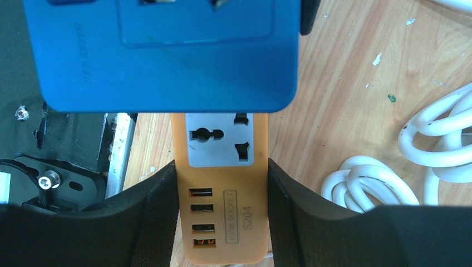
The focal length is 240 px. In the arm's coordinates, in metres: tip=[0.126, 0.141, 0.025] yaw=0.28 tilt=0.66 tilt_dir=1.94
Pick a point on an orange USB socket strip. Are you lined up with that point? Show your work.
Orange USB socket strip: at (220, 139)
Spot straight below the gripper: (224, 163)
Error right in the picture ≈ 0.002 m
Error up in the picture ≈ 0.021 m
Picture right, in the arm's axes = (cos(yaw), sin(yaw)) = (cos(0.28), sin(0.28)) = (0.961, 0.276)
Picture up, in the arm's axes = (-sin(yaw), cos(yaw)) = (-0.276, 0.961)
Move = error right × picture right + error up × picture up = 0.002 × (0.961, 0.276) + 0.021 × (-0.276, 0.961) = (-0.004, 0.021) m
Goal = tip + move = (0.126, 0.141) + (-0.004, 0.021) = (0.122, 0.162) m
Distance to move = √((-0.004)² + 0.021²) = 0.021 m
Lined up (within 0.02 m)? 0.021 ≥ 0.02, so no
